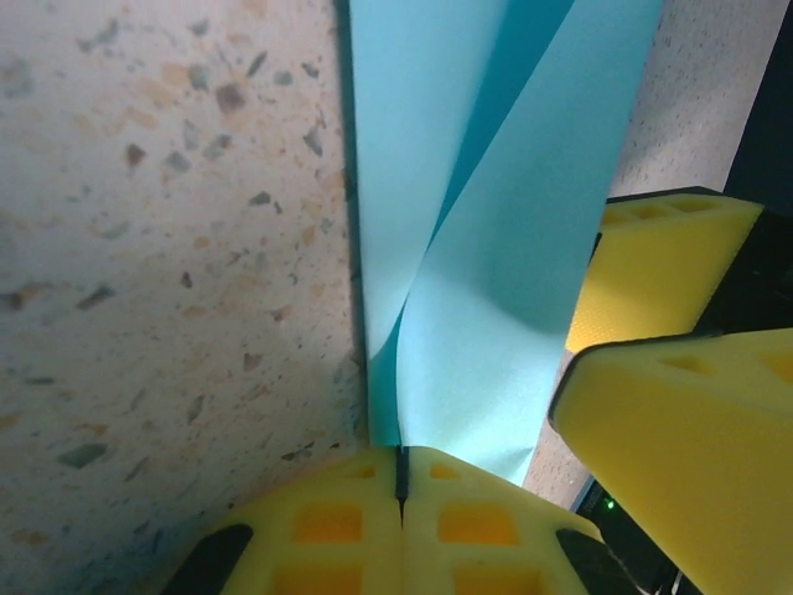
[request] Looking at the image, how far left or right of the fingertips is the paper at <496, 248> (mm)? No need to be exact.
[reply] 17 mm to the right.
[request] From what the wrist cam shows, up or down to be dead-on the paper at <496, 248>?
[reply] Up.
